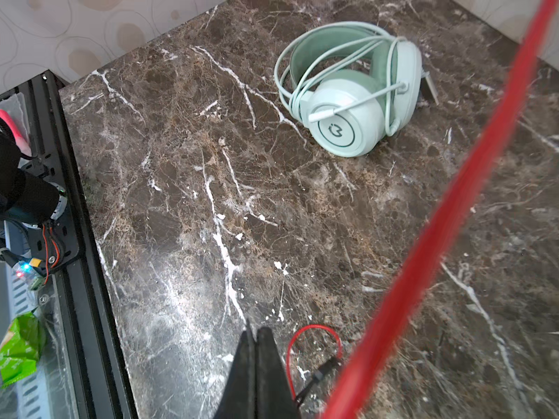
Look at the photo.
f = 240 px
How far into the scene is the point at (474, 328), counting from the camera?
About 27.7 centimetres from the camera.
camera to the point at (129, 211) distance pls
The camera is 33.4 centimetres from the point at (129, 211).
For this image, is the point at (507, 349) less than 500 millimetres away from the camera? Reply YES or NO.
YES
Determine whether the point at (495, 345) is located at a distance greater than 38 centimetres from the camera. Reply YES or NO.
NO
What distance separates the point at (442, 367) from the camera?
About 26.5 centimetres from the camera.
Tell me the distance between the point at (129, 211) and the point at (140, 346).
Approximately 17.6 centimetres.
